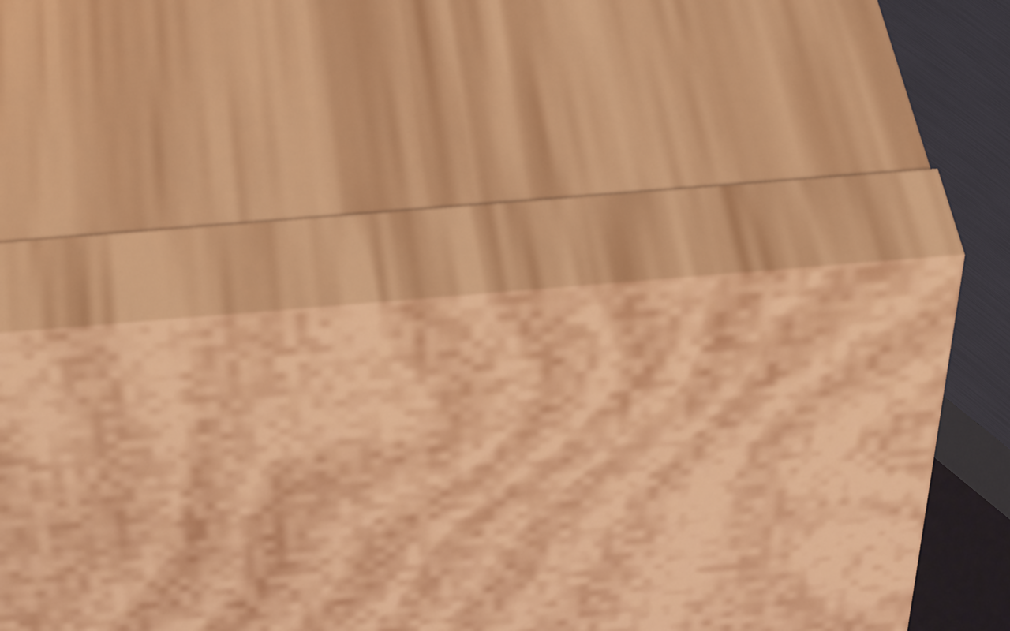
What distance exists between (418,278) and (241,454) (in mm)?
26

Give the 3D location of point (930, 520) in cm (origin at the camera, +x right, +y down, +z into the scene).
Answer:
(13.0, 6.2, 96.7)

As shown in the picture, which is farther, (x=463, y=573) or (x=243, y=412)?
(x=463, y=573)

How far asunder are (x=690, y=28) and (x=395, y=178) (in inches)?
1.45

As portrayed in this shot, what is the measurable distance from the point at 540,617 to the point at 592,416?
0.099ft

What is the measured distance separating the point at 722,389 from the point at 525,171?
2.8cm

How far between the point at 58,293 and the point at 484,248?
40mm

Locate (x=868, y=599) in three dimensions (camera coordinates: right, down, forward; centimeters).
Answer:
(3.8, 3.0, 33.2)

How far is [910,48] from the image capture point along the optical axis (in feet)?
7.653

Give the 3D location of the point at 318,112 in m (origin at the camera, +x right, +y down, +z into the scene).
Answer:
(-0.018, -0.020, 0.311)

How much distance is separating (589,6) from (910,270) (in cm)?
4.7

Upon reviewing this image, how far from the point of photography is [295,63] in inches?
12.45

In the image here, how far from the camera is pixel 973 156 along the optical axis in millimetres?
2251

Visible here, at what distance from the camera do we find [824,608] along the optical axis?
1.091 ft

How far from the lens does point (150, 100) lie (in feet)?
1.025

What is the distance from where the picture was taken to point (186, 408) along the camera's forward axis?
0.981 feet

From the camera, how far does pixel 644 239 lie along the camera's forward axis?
11.74 inches

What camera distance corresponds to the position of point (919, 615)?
3.275 ft

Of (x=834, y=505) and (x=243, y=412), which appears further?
(x=834, y=505)

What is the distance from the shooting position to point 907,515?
323 millimetres
